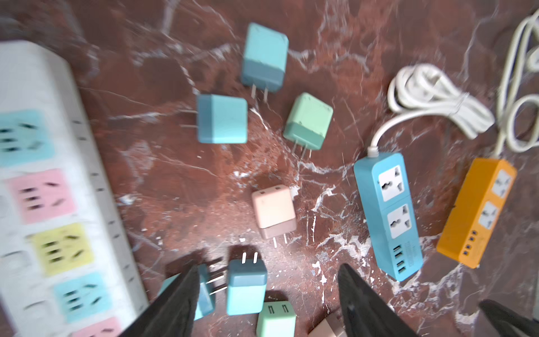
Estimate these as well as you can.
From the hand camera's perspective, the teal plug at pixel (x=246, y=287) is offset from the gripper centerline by 4.2 inches down.
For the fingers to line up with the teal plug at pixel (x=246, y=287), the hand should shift 0.9 inches left.
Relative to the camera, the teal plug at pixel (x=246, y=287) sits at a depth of 7.8 inches.
